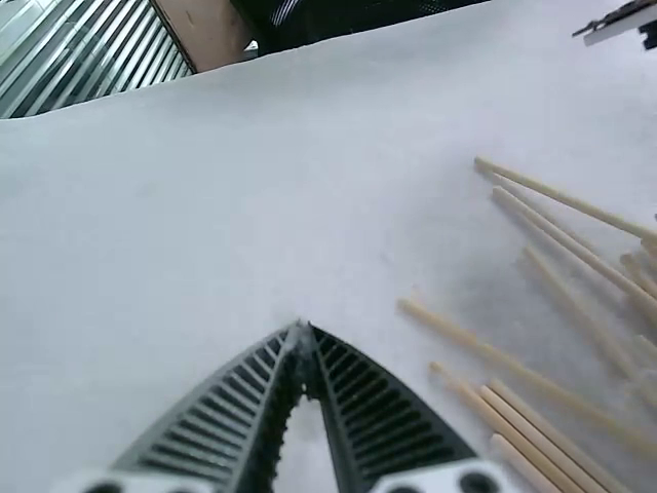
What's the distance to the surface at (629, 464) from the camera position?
Looks like 16.7 cm.

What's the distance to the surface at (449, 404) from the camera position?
Looks like 19.8 cm.

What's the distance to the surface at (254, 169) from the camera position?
Looks like 34.1 cm.

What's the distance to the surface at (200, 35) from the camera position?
Looks like 109.0 cm.

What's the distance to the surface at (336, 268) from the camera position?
Looks like 26.1 cm.

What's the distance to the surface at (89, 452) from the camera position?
Looks like 23.2 cm.

